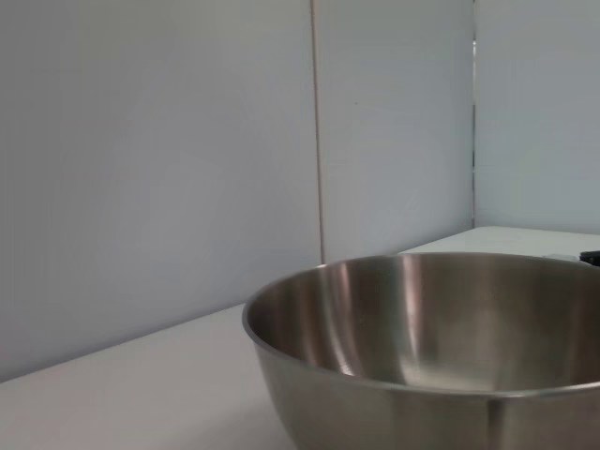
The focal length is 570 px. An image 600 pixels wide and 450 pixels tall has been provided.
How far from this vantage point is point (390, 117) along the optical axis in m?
0.78

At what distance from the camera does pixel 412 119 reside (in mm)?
821

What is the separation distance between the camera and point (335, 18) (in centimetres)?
68.4

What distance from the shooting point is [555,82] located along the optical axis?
0.85 m

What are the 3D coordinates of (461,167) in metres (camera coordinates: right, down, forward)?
(0.274, -0.098, 0.936)

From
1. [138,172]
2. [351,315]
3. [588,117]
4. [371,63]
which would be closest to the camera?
[351,315]

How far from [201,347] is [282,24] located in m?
0.35

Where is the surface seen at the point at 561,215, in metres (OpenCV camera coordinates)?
(0.407, -0.019, 0.877)

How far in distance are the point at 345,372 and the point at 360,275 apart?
2.58 inches

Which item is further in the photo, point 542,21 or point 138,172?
point 542,21

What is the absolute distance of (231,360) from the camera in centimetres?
46.3

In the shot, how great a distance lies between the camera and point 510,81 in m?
0.90

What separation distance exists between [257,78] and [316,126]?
104mm

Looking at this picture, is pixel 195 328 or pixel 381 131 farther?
pixel 381 131

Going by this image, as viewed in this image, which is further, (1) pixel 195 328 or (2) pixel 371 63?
(2) pixel 371 63

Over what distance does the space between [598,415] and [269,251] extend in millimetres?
463

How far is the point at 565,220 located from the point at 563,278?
0.58m

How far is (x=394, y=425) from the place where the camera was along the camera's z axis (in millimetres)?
213

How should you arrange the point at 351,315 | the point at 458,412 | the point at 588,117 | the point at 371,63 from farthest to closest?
the point at 588,117
the point at 371,63
the point at 351,315
the point at 458,412

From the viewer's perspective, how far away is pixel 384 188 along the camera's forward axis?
2.591 ft

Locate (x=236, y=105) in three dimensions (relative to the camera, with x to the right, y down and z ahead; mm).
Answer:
(-59, -126, 589)

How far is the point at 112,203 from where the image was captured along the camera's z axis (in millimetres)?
505

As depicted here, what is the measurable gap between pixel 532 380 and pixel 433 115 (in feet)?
1.89
